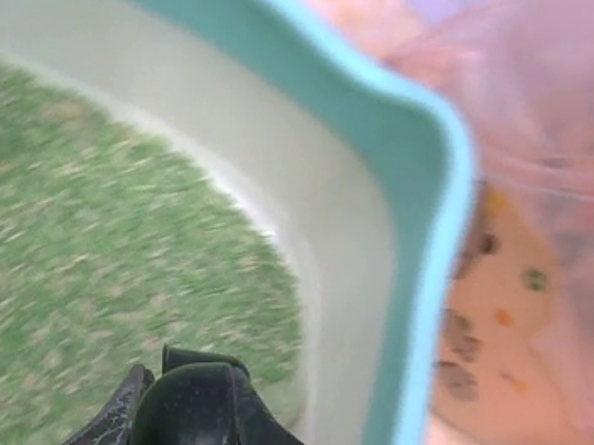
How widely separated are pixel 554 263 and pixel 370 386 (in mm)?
102

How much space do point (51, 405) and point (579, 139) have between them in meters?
0.278

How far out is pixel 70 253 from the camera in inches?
13.50

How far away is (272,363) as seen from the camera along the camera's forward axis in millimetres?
386

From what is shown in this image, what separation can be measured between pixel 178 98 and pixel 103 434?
12.17 inches

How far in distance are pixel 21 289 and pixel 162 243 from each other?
8.5 centimetres

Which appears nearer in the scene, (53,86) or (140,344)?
(140,344)

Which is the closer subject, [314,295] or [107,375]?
[107,375]

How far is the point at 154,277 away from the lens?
1.191 feet

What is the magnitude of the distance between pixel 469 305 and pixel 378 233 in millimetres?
63

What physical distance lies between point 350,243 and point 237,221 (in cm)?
7.5

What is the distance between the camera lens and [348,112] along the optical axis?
334 millimetres

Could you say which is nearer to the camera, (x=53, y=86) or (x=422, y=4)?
(x=53, y=86)

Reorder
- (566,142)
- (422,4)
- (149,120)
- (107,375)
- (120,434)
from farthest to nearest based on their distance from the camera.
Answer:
(422,4)
(149,120)
(107,375)
(566,142)
(120,434)

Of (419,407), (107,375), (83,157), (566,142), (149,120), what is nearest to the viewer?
(419,407)

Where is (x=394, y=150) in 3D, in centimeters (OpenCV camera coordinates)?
(4.6, -3.4, 33.3)

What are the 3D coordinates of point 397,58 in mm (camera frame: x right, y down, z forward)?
(53, -88, 377)

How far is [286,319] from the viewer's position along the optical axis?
0.405m

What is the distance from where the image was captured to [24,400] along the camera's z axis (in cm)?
31.7

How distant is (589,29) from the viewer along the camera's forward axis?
29.1 cm

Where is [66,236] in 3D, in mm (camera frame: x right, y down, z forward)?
(-124, 7, 345)

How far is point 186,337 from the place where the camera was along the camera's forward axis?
14.35 inches

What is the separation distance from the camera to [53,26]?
0.352 metres
